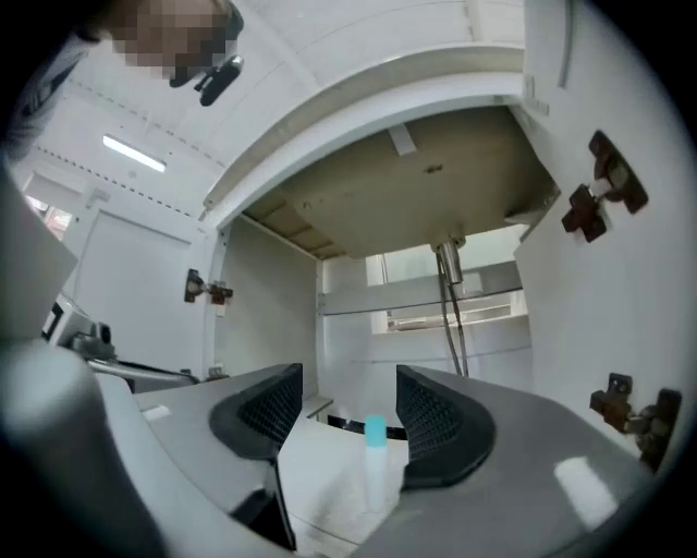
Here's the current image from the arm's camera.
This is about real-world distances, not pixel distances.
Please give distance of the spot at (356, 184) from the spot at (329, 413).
around 75.6 centimeters
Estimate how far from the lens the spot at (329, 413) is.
around 55.1 centimeters
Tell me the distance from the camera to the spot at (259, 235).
around 42.5 centimeters
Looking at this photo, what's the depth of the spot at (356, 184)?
around 23.4 centimeters
